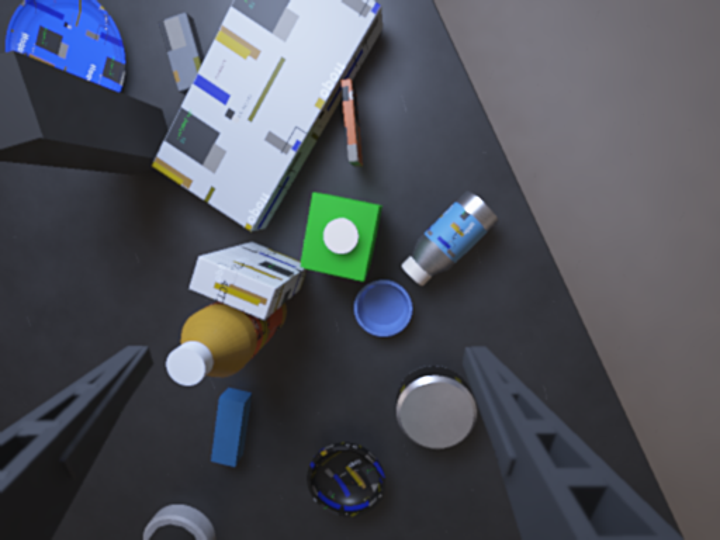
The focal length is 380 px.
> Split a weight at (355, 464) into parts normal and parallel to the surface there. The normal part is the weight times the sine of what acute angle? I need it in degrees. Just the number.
90
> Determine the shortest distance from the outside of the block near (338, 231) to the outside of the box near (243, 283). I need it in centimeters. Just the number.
1.2
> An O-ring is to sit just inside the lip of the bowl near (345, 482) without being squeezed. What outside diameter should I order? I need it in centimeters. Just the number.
8.3
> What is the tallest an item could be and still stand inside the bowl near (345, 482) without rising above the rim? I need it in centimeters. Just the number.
2.3
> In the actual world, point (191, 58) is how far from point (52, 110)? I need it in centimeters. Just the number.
15.7
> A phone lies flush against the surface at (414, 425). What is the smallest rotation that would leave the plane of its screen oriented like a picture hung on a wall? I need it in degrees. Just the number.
90
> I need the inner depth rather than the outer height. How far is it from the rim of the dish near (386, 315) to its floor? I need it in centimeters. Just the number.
1.5
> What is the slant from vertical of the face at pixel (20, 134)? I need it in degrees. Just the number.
89
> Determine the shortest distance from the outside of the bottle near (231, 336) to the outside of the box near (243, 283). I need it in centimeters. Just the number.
1.0
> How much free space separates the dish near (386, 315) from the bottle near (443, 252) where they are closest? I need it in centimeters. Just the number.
1.7
